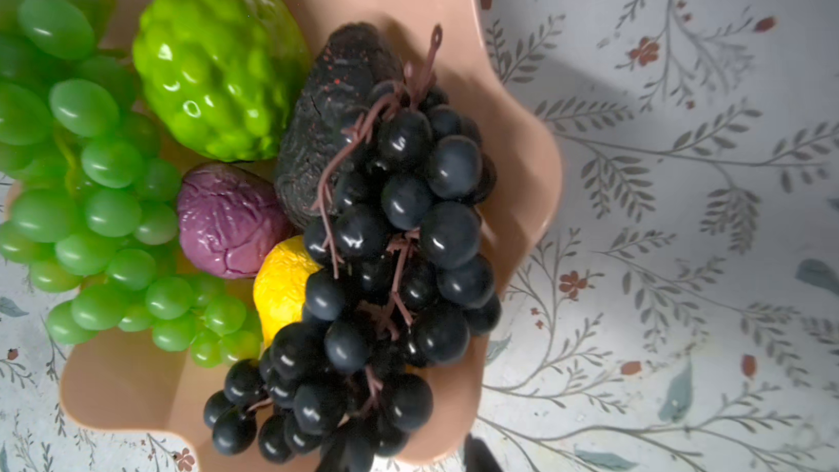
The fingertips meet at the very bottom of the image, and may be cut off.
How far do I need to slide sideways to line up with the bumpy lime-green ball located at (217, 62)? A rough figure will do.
7 cm left
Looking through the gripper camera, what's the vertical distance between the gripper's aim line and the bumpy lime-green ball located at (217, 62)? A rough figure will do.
9 cm up
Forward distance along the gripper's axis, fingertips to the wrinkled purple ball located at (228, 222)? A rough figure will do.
8 cm
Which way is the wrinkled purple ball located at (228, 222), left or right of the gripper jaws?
left
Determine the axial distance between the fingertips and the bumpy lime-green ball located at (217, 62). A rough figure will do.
9 cm
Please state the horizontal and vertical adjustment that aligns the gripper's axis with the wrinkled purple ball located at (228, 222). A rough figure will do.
8 cm left, 3 cm up
